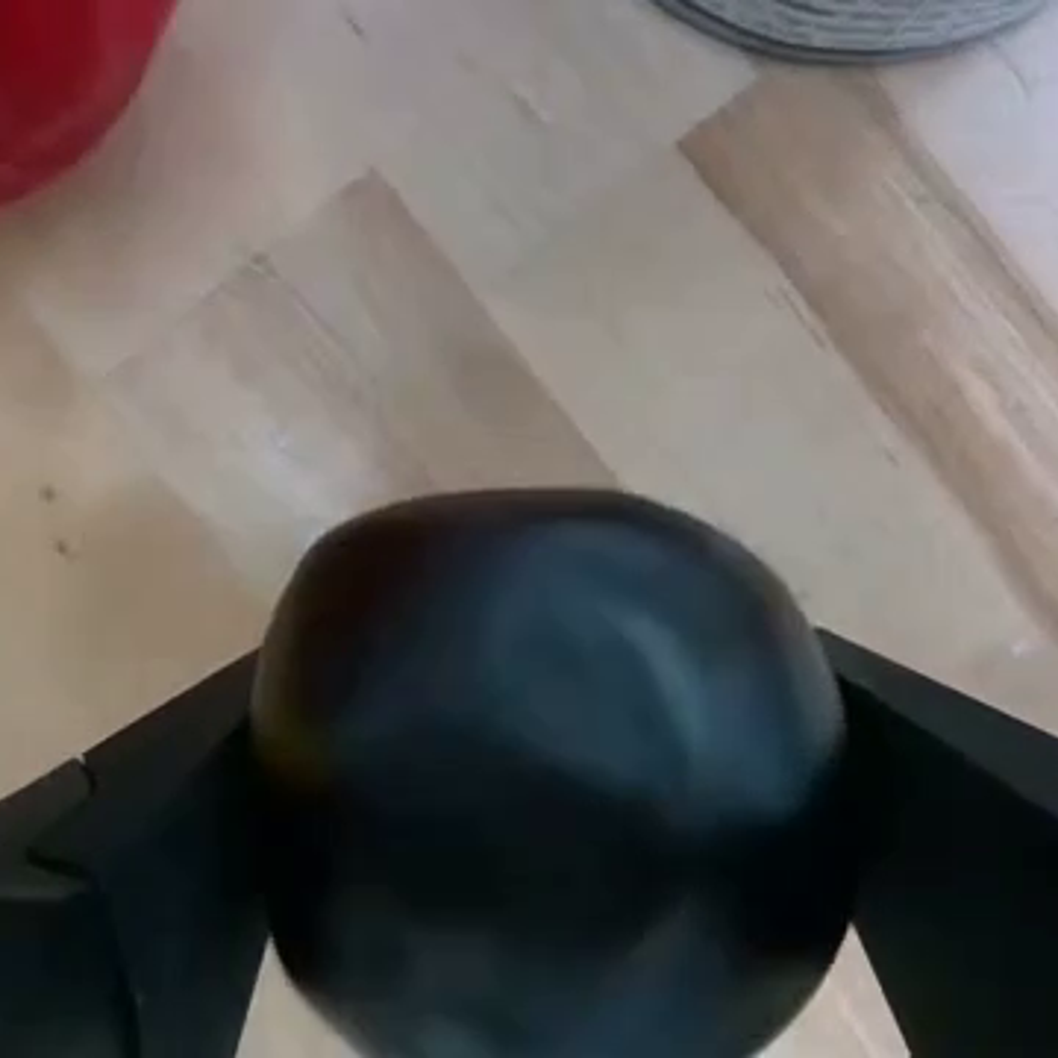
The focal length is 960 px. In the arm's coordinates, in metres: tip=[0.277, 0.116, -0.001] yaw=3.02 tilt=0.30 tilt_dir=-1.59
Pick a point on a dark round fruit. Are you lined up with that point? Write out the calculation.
Dark round fruit: at (553, 756)
Going straight down, the gripper lands at: (569, 684)
Gap right in the image ≈ -0.003 m
Gap up in the image ≈ 0.003 m
Image right, in the arm's axes = (cos(yaw), sin(yaw)) = (cos(3.02), sin(3.02)) = (-0.993, 0.121)
Image up, in the arm's axes = (-sin(yaw), cos(yaw)) = (-0.121, -0.993)
Move = gap right * image right + gap up * image up = -0.003 * (-0.993, 0.121) + 0.003 * (-0.121, -0.993) = (0.003, -0.003) m
New position = tip + move = (0.277, 0.116) + (0.003, -0.003) = (0.280, 0.113) m
Distance to move = sqrt(0.003^2 + (-0.003)^2) = 0.004 m
Lined up (within 0.02 m)? 0.004 < 0.02, so yes
